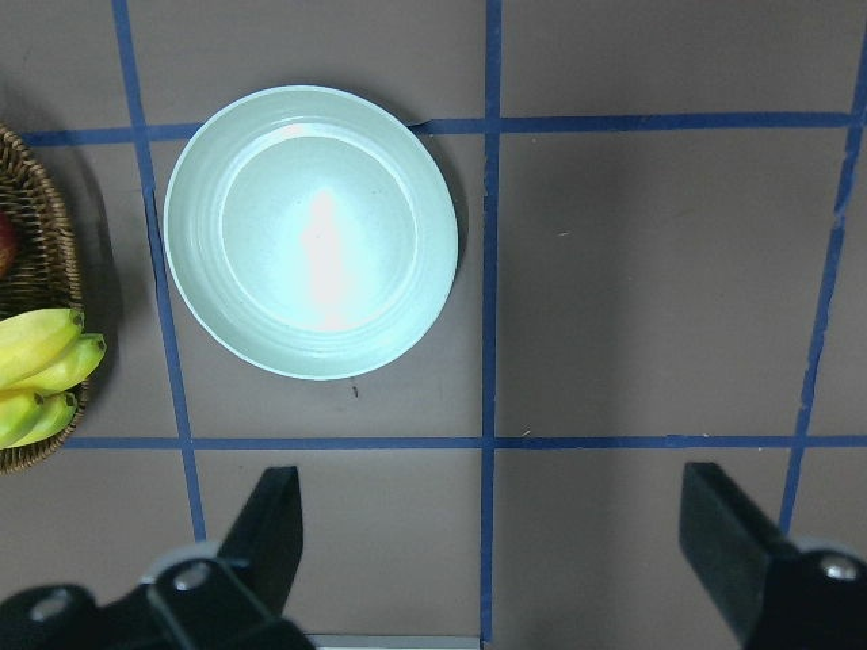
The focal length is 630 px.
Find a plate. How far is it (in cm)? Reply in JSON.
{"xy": [312, 229], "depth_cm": 43.8}
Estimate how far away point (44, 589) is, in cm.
9.6
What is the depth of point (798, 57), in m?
0.401
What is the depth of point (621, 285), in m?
0.451
